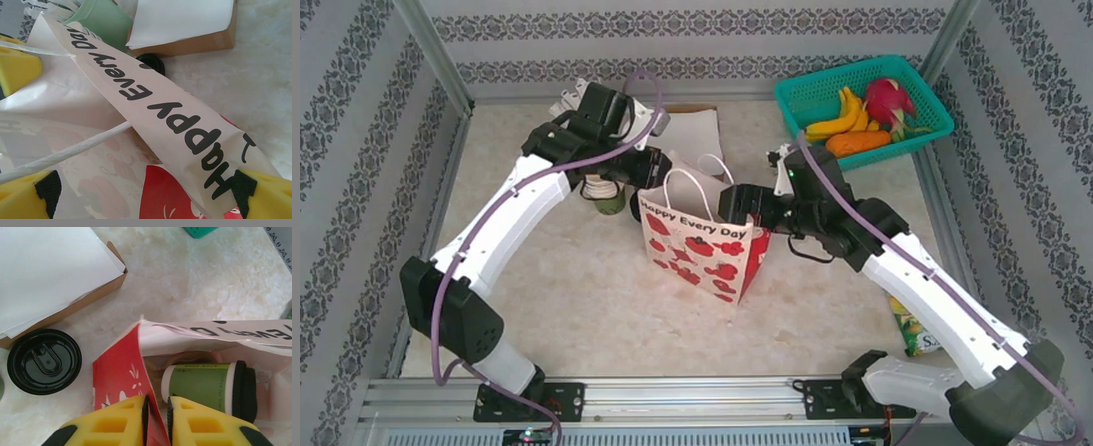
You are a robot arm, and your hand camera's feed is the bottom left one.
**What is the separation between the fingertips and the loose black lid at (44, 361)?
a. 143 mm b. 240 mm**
b.

